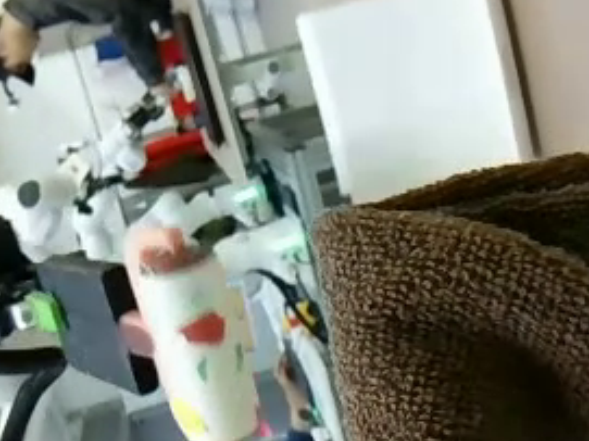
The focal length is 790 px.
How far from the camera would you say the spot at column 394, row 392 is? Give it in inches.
4

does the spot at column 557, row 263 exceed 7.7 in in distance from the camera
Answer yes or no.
No

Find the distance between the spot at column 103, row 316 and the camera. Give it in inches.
18

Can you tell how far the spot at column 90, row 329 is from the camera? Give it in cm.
46

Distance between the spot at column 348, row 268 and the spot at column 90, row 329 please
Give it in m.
0.38

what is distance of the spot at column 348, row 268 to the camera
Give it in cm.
12

